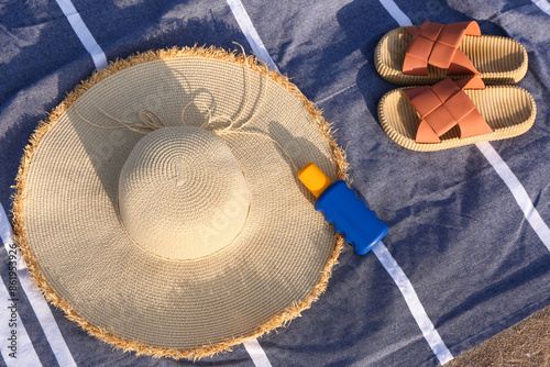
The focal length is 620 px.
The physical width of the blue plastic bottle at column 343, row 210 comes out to 60mm.
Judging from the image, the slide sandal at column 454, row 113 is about 272mm long.
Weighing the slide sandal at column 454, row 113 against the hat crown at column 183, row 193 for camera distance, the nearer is the hat crown.
